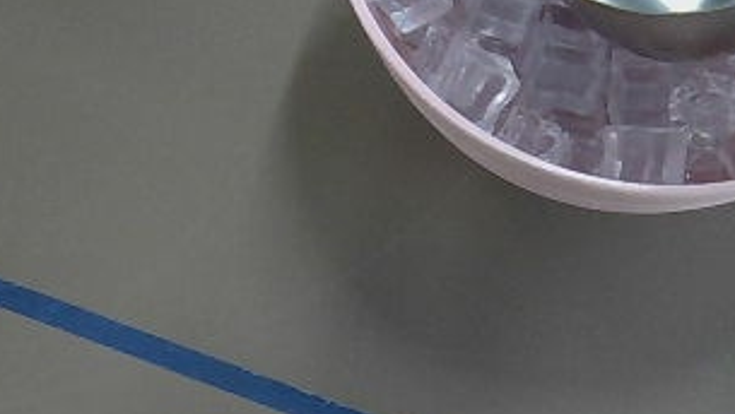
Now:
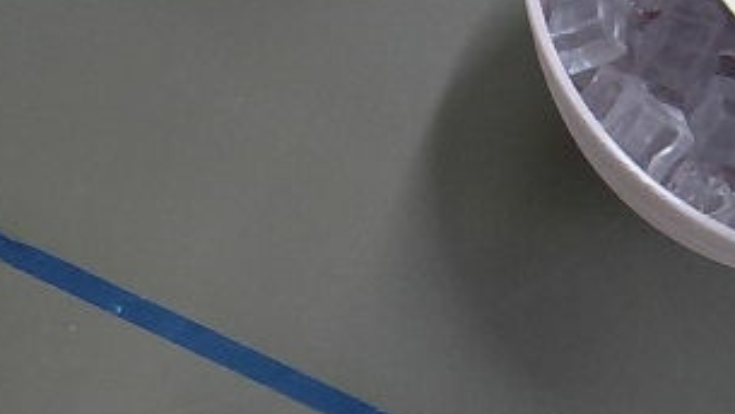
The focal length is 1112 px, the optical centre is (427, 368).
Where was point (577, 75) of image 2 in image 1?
[411, 33]
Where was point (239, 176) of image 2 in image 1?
[103, 160]
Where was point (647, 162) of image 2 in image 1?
[478, 111]
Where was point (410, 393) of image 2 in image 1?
[283, 354]
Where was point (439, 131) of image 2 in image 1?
[293, 101]
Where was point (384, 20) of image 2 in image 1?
out of view
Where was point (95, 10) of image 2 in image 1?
out of view
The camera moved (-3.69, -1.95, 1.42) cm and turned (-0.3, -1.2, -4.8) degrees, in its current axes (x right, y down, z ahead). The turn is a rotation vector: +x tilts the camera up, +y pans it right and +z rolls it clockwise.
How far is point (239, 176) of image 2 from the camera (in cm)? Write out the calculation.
In image 1: (103, 160)
Lens distortion: small
Without the rotation = (103, 160) rotated by (0.3, 1.2, 4.8) degrees = (146, 130)
Disparity in x = 146 − 239 = -93 px
Pixels from centre = 146 − 427 = -281 px
Depth = (focal length × move right − pixels from centre × move ahead) / disparity = (1112 × (-3.69) − (-281) × 1.42) / (-93) = (-4103.28 − (-399.02)) / (-93) = -3704.26 / (-93) = 39.8 cm
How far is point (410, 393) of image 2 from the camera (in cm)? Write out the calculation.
In image 1: (283, 354)
Lens distortion: small
Without the rotation = (283, 354) rotated by (0.3, 1.2, 4.8) degrees = (308, 337)
Disparity in x = 308 − 410 = -102 px
Pixels from centre = 308 − 427 = -119 px
Depth = (focal length × move right − pixels from centre × move ahead) / disparity = (1112 × (-3.69) − (-119) × 1.42) / (-102) = (-4103.28 − (-168.98)) / (-102) = -3934.3 / (-102) = 38.6 cm
